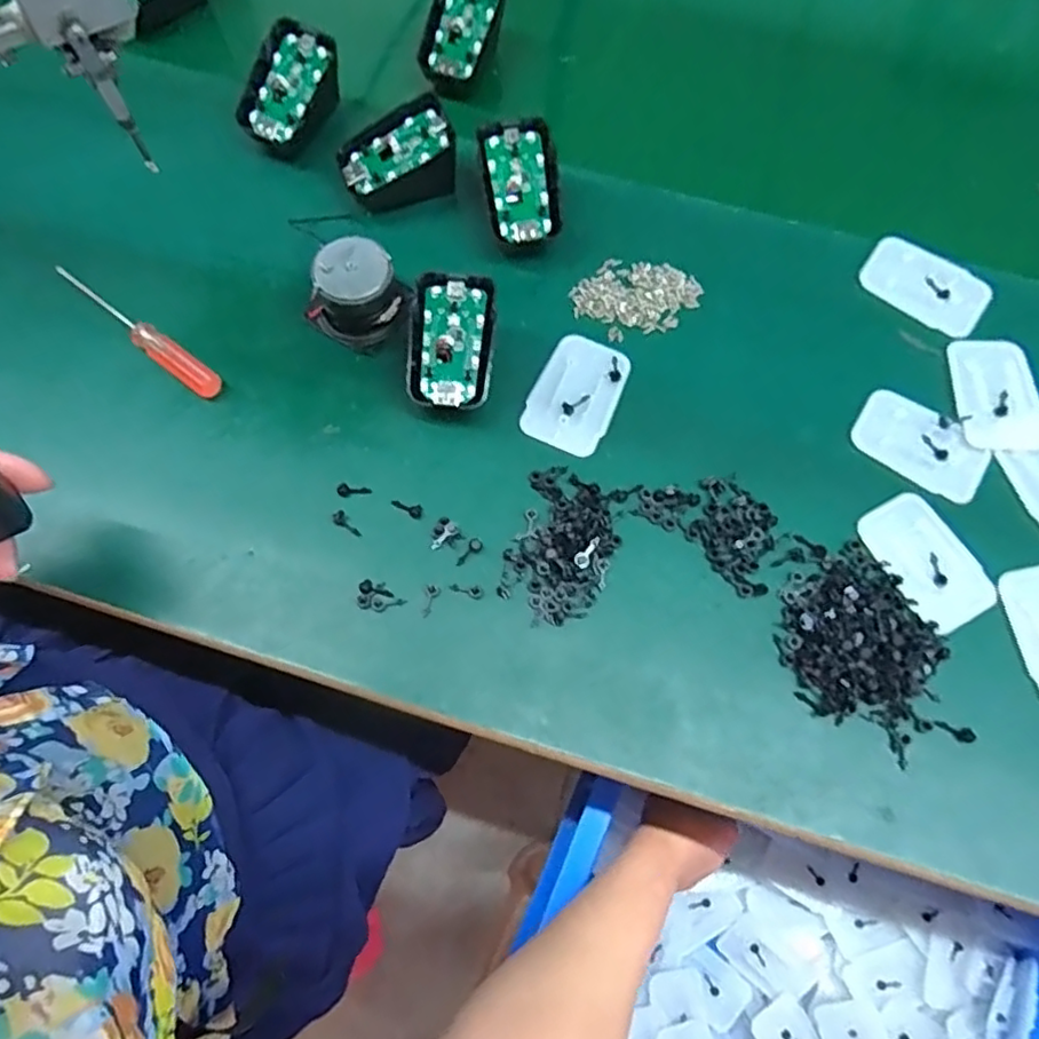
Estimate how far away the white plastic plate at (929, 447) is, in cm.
37.1
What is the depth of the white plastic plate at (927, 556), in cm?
35.1
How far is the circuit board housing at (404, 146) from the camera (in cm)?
40.2
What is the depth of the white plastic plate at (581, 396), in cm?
37.8
